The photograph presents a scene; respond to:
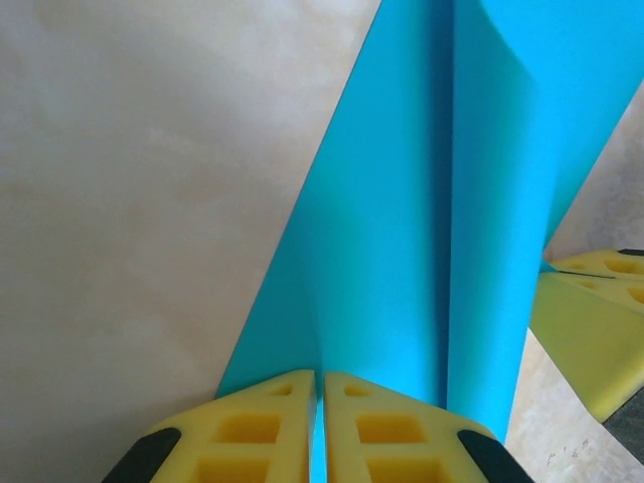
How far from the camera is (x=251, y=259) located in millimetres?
75

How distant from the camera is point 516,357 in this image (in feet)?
0.37

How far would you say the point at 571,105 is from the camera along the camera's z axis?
4.56 inches

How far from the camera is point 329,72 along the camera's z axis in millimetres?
71

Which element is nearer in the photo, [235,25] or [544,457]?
[235,25]

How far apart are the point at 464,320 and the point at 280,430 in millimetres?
61

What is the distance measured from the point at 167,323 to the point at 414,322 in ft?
0.21

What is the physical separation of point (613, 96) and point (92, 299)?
158 millimetres

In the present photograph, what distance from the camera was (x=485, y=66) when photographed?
76 mm

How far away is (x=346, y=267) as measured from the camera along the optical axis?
0.289ft

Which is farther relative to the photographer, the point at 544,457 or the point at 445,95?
the point at 544,457

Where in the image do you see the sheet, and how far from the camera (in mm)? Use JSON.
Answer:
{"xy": [403, 201], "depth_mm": 91}

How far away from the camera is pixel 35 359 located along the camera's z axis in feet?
0.20

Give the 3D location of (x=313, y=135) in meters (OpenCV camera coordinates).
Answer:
(0.000, -0.020, 0.074)

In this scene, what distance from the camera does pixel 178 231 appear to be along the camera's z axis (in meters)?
0.07

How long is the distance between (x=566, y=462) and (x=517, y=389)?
0.12 m

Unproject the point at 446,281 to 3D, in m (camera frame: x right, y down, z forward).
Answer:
(0.036, 0.010, 0.108)

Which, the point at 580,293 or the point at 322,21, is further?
the point at 580,293
